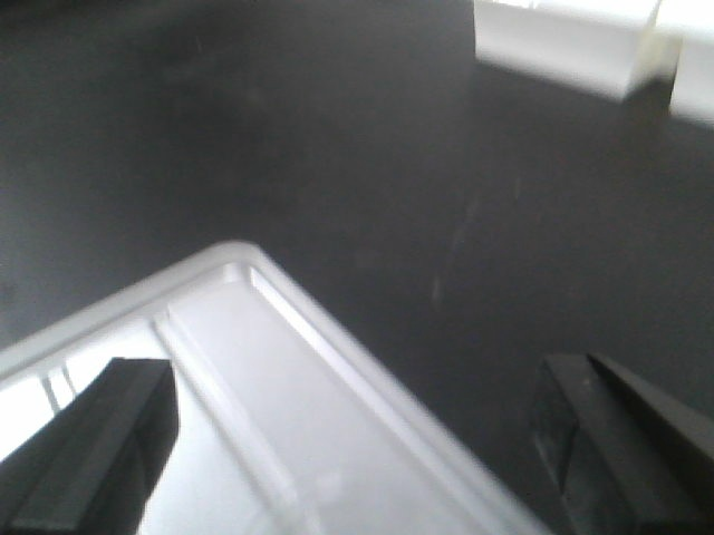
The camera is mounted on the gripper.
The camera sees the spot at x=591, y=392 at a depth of 3.8 inches.
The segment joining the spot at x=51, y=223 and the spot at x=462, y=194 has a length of 9.1 inches.
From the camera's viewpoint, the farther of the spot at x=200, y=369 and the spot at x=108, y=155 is the spot at x=108, y=155.
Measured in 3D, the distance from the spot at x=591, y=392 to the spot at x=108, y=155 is 14.0 inches.
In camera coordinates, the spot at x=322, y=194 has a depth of 12.7 inches.
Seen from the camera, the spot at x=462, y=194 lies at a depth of 12.5 inches.
